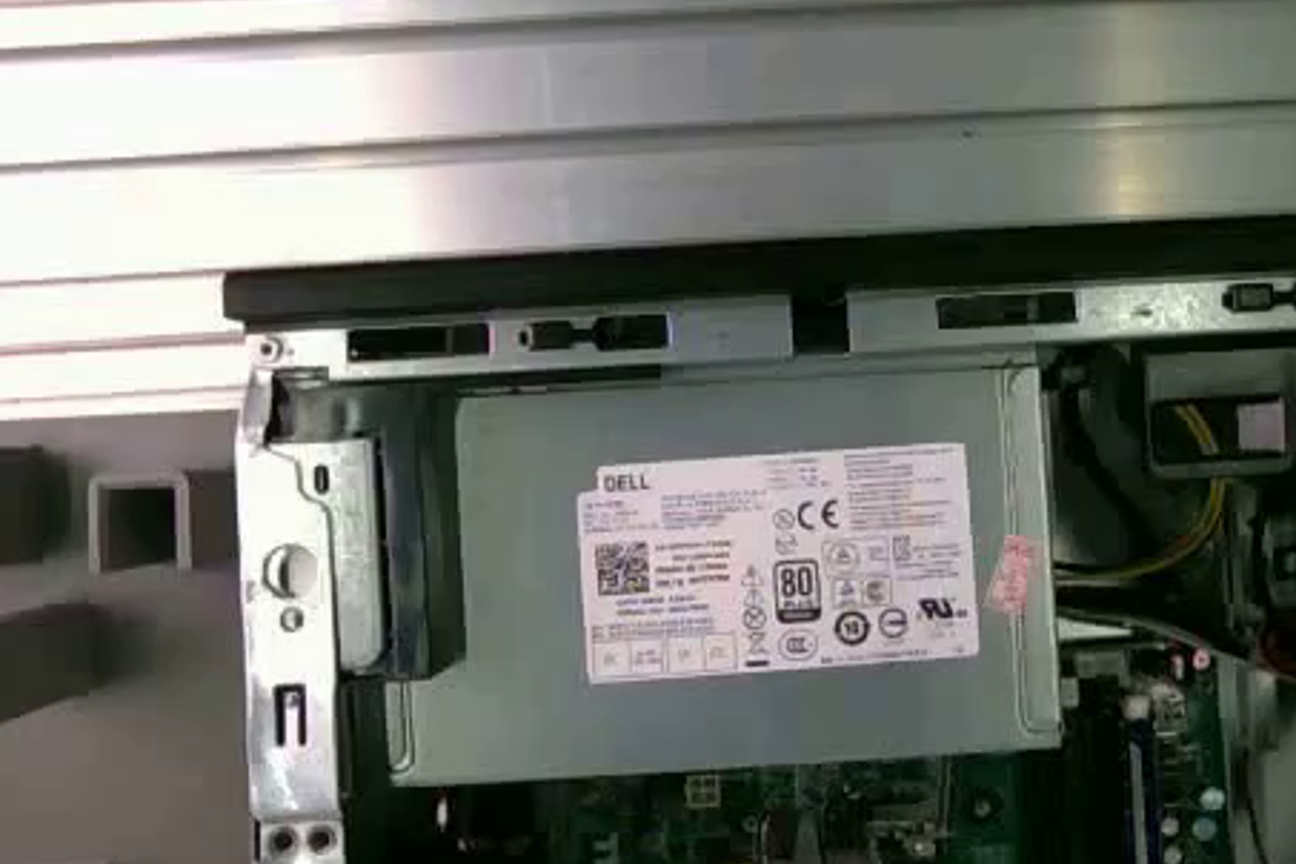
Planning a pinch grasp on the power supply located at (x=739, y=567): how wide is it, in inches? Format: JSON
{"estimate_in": 3.0}
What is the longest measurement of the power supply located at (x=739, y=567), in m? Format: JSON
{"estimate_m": 0.110}
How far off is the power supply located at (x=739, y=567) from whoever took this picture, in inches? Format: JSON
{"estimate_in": 8.8}
